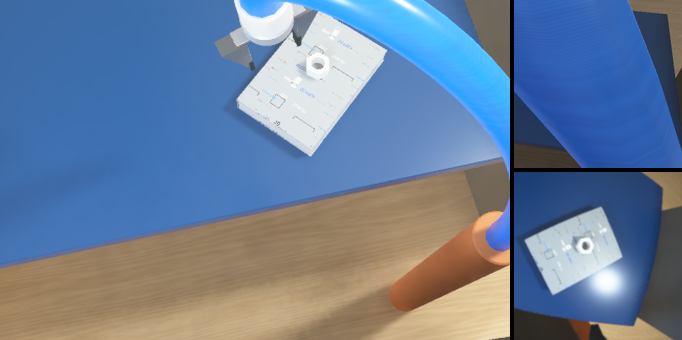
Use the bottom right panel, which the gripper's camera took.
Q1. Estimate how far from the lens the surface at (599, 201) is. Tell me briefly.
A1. The range from the camera to the surface at (599, 201) is 46.1 centimetres.

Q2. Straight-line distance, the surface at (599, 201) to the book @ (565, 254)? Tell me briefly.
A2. The straight-line distance between the surface at (599, 201) and the book @ (565, 254) is 21.3 centimetres.

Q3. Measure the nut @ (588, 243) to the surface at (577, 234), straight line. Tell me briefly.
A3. A string stretched from the nut @ (588, 243) to the surface at (577, 234) would measure 3.8 centimetres.

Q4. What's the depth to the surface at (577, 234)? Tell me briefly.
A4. From where the picture was taken, the surface at (577, 234) is about 39.2 centimetres away.

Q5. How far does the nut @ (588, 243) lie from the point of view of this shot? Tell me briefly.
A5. The camera is separated from the nut @ (588, 243) by 39.6 centimetres.

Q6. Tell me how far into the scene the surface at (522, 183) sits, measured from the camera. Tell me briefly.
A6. The surface at (522, 183) appears at a camera distance of 35.5 centimetres.

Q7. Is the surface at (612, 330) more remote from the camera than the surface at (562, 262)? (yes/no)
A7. yes

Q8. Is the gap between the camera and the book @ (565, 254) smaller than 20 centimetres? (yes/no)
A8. no

